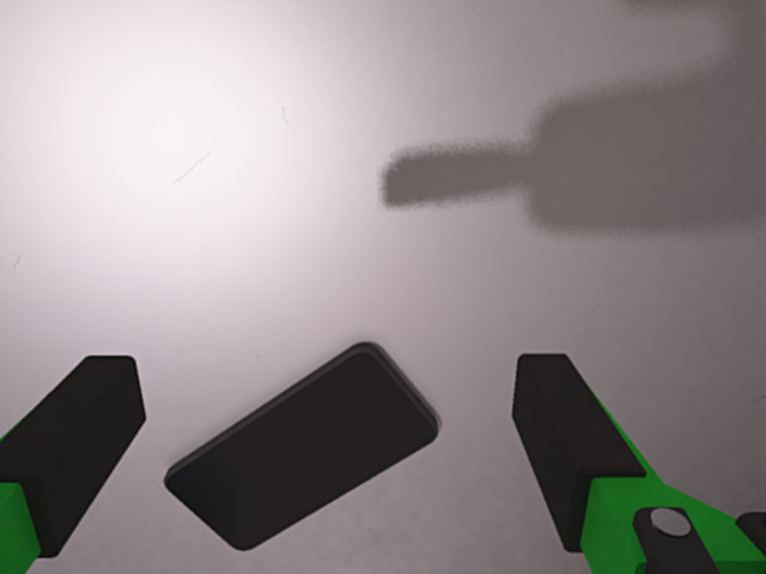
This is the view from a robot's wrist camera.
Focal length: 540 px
* **lateral correction for the phone near (303, 449):** left
* **tool-frame up/down offset to the phone near (303, 449):** 0.132 m down
* **the phone near (303, 449) forward separation from the gripper tips along the approach axis:** 0.148 m
* **pixel (445, 65) fingertip range:** 0.173 m
* **pixel (603, 231) from gripper fingertips:** 0.197 m
* **pixel (676, 74) distance along gripper axis:** 0.154 m
